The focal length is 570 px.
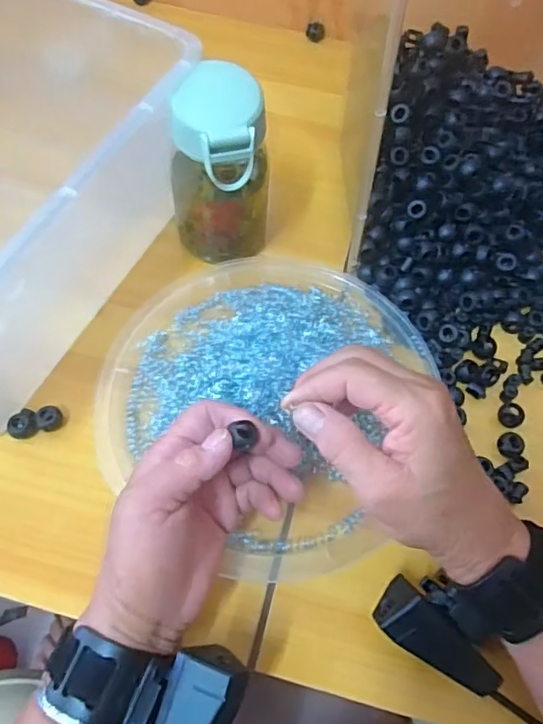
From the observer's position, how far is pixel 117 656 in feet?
0.905

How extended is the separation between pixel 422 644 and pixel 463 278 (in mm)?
262

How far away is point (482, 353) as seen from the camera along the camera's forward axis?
0.433 metres

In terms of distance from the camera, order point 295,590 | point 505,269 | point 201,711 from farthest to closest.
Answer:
point 505,269 → point 295,590 → point 201,711

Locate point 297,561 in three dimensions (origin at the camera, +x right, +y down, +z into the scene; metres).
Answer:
(0.017, 0.128, 0.368)

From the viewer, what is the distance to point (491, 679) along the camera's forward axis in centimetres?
31.4

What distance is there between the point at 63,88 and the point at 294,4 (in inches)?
10.18

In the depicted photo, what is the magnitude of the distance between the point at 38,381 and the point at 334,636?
26.2 cm

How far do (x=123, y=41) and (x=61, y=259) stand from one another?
25.9cm

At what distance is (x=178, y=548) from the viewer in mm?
286

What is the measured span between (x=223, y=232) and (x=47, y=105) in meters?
0.234

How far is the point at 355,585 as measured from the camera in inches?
14.20

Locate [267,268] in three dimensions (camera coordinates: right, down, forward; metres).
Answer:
(-0.003, -0.075, 0.460)

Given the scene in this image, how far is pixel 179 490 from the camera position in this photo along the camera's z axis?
11.16 inches

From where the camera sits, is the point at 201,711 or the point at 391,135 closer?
the point at 201,711

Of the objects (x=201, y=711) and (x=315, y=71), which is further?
(x=315, y=71)

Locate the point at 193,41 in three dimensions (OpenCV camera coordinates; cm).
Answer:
(-5.1, -21.0, 37.5)

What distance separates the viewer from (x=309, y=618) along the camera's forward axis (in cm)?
35.4

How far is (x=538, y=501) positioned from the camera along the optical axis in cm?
38.9

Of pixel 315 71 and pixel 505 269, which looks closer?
pixel 505 269

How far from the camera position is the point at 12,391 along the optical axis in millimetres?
385

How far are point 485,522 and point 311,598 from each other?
0.430 ft

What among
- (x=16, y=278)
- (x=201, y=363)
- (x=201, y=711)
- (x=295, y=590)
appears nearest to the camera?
(x=201, y=711)
